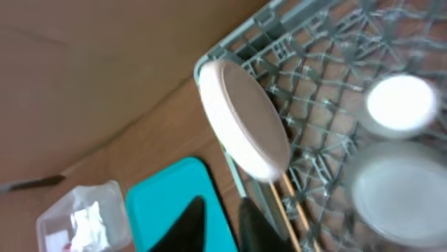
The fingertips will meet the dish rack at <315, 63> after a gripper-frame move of 0.16m to the right, 0.01m up and 0.32m forward.
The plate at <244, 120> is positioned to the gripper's right.
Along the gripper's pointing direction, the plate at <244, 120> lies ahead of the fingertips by 0.16m.
